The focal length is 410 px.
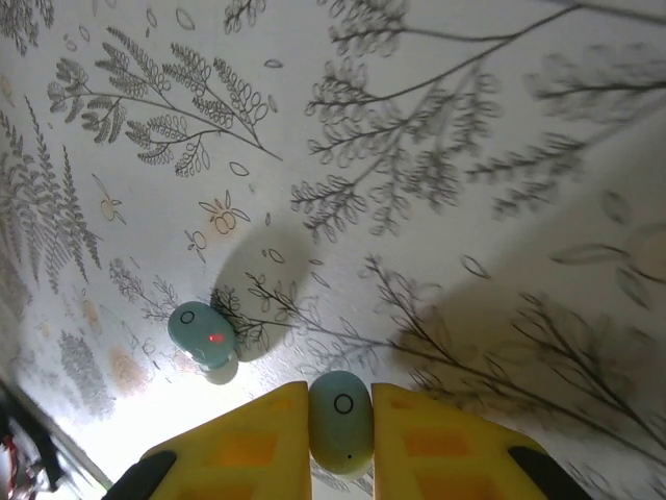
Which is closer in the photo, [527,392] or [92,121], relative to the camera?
[527,392]

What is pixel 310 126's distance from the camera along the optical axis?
8.5cm

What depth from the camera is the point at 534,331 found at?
0.072 meters

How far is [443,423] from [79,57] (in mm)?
146

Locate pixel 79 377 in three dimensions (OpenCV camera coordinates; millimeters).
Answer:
(-148, 74, 232)

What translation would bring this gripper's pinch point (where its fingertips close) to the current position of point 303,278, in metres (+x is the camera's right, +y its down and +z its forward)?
(-0.009, -0.028, 0.008)

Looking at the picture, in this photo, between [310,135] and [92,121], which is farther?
[92,121]

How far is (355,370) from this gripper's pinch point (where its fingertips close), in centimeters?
1.0

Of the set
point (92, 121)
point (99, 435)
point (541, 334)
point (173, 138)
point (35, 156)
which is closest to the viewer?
point (541, 334)

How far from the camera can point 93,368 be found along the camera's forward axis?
0.214m

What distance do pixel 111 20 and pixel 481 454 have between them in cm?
13.7

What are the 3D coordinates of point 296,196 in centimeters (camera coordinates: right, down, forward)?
(-0.9, -1.2, 9.4)

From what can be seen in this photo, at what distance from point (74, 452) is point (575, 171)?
14.63 inches

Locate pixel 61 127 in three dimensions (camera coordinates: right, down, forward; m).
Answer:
(-0.101, -0.045, 0.148)

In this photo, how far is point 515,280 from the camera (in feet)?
0.234

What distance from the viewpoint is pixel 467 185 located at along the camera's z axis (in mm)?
71

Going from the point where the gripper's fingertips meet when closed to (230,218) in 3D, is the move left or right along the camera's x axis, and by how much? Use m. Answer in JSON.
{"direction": "left", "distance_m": 0.030}

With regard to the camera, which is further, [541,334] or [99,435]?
[99,435]

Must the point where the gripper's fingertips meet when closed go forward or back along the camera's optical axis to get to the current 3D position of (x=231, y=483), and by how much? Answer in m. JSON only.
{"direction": "back", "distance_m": 0.035}

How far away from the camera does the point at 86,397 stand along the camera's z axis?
0.236 m

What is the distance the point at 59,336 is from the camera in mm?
229

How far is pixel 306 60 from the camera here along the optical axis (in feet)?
0.265

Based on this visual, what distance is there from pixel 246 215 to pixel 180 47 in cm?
4.4

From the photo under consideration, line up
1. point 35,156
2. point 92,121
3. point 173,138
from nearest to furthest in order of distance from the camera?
point 173,138 < point 92,121 < point 35,156

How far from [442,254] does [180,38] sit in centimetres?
8.2

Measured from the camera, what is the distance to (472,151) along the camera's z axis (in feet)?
0.224
